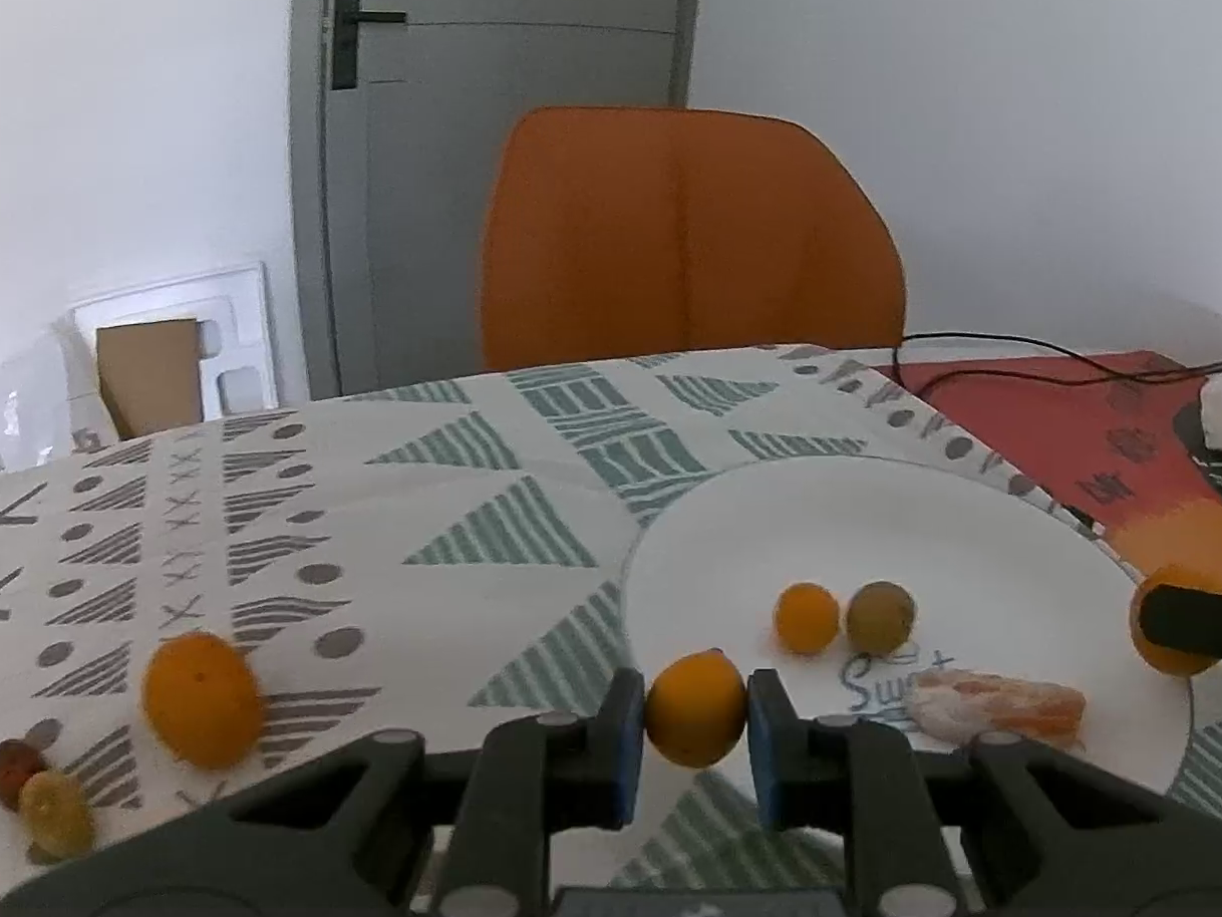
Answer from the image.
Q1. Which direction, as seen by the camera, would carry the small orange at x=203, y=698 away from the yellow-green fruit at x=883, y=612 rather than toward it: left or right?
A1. left

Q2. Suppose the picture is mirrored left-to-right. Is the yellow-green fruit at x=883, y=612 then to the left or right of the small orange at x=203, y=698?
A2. left

